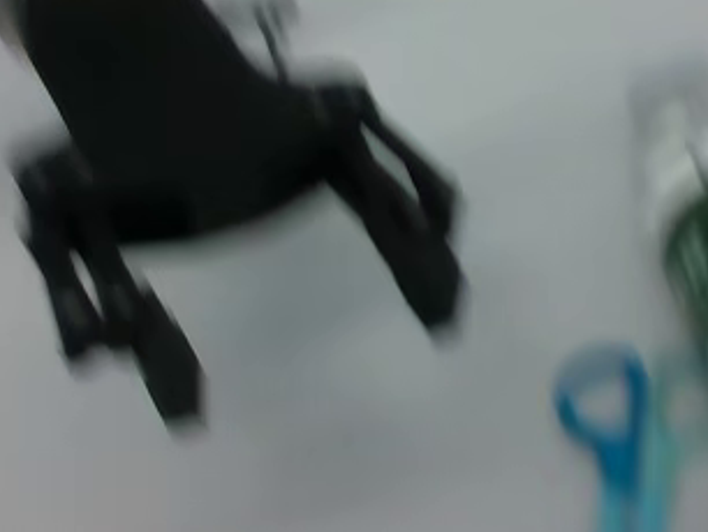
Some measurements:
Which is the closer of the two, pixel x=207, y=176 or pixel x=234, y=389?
pixel x=207, y=176
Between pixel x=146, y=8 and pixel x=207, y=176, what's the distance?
61mm
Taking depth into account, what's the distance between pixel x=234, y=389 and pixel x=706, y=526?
167mm
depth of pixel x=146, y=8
361mm
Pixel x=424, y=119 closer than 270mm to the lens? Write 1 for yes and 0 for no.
0
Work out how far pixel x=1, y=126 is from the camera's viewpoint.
664mm
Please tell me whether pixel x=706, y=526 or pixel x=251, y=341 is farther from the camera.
pixel x=251, y=341
